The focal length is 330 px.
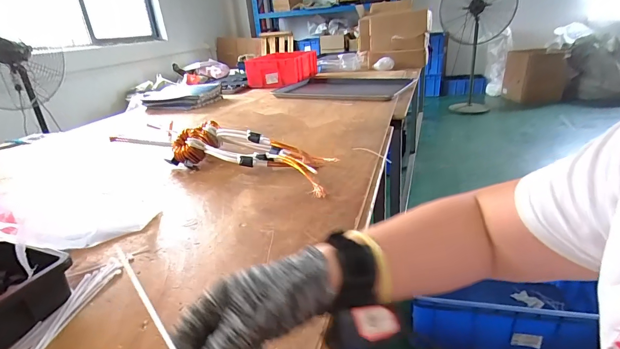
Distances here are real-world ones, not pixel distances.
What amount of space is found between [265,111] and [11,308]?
1021mm

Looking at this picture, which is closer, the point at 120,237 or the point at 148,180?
the point at 120,237

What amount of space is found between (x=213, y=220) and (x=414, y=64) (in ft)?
5.717

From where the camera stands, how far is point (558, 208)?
0.863ft

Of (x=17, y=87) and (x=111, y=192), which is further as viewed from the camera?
(x=17, y=87)

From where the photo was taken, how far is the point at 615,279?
21.8 cm

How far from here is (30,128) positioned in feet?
6.621

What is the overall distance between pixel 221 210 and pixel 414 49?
1761mm

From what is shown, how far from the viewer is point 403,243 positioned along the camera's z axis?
312 mm

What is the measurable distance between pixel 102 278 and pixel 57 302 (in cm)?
5.7

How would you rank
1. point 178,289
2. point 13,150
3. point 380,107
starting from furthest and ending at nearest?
point 13,150
point 380,107
point 178,289

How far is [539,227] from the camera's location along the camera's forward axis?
280 millimetres

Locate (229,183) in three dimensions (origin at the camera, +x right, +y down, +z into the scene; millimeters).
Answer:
(-174, 19, 720)

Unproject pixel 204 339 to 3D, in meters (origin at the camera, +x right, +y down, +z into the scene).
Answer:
(-0.080, 0.125, 0.253)

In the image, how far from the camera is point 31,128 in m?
2.021

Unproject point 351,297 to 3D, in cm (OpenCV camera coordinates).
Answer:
(3.5, 10.4, 28.1)

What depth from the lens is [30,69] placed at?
1886 mm

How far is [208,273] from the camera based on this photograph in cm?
46.4

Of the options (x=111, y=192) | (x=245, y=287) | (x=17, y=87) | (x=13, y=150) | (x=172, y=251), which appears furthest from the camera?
(x=17, y=87)

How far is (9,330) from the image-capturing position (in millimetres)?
376

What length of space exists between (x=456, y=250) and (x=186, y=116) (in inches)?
48.81

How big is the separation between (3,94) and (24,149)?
774 millimetres

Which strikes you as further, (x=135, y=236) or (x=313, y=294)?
(x=135, y=236)
